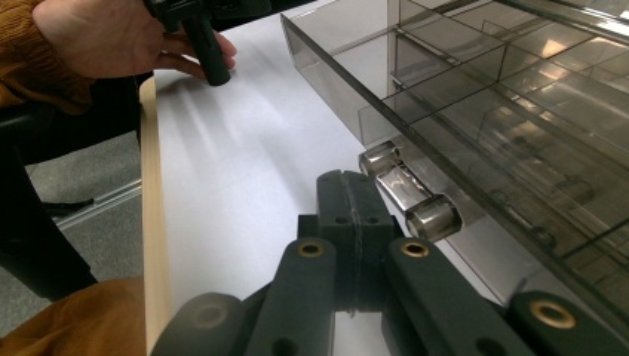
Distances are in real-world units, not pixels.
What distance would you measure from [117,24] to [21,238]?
255mm

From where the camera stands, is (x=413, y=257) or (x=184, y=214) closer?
(x=413, y=257)

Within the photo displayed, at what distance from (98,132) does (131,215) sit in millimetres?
489

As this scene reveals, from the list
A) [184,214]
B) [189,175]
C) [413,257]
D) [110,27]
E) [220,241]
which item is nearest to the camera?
[413,257]

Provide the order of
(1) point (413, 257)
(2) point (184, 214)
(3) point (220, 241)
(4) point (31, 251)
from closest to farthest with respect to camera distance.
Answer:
(1) point (413, 257), (3) point (220, 241), (2) point (184, 214), (4) point (31, 251)

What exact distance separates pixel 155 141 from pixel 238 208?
151 millimetres

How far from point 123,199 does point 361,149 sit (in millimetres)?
1326

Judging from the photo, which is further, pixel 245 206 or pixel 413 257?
pixel 245 206

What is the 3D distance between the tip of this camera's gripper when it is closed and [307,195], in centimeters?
9.6

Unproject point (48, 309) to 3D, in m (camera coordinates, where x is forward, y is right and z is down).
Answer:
(0.366, -0.304, 0.151)

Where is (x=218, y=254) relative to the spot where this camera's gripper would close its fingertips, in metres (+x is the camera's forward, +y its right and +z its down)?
(0.077, -0.065, 0.039)

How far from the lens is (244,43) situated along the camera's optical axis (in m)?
0.38

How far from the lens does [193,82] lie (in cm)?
34.1

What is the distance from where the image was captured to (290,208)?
0.20 meters

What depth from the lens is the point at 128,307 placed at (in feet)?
1.05

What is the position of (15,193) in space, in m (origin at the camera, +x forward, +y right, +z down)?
(0.317, -0.295, 0.016)

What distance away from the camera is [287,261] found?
0.07m

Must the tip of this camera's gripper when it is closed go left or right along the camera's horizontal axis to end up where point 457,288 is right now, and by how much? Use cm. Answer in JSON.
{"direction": "right", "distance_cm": 1.7}

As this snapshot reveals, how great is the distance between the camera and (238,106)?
11.58 inches

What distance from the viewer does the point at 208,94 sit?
319mm

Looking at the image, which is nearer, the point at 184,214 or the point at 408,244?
the point at 408,244

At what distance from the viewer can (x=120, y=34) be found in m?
0.28

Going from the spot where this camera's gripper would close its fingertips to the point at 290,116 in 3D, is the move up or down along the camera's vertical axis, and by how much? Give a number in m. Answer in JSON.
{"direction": "up", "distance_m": 0.057}

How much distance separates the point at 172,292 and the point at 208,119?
0.526ft

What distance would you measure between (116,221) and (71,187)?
1.291 ft

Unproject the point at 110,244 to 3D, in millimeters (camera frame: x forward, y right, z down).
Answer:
(1140, -724, 237)

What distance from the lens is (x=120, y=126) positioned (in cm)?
143.6
